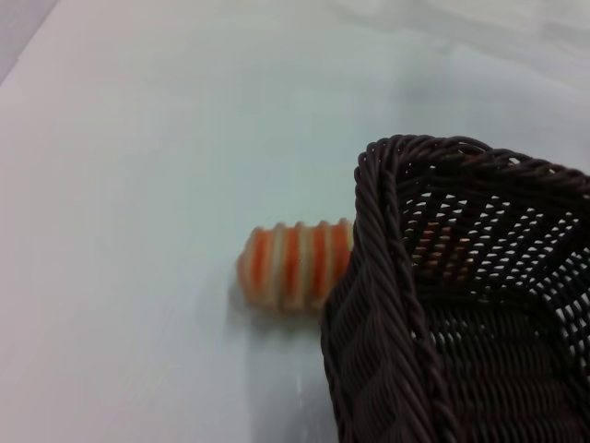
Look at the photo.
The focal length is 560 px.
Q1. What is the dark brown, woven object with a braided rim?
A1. A basket.

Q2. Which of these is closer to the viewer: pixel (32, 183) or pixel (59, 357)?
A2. pixel (59, 357)

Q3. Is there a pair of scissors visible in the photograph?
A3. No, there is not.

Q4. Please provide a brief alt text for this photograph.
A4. A dark woven container stands in front of a striped, ridged object on a pale surface.

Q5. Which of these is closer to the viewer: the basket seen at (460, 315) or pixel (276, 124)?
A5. basket seen at (460, 315)

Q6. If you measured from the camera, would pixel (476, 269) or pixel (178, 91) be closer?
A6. pixel (476, 269)

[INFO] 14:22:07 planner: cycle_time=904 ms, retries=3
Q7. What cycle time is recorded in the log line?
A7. 904 ms

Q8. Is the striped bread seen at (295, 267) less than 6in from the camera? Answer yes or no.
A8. no

